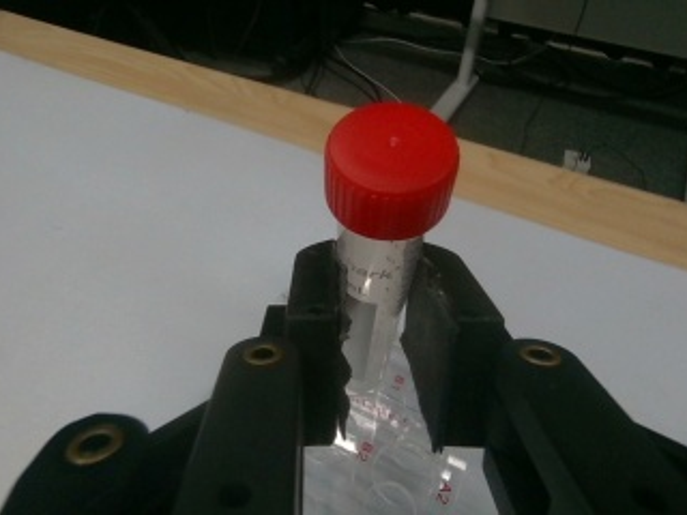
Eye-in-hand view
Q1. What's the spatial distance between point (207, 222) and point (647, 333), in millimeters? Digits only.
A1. 257

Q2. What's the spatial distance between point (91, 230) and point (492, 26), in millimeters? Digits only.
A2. 1900

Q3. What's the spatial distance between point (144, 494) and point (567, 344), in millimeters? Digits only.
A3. 232

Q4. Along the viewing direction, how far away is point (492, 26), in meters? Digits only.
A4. 1.809

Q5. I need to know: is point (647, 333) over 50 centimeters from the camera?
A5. No

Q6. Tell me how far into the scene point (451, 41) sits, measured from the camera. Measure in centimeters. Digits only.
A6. 182.1

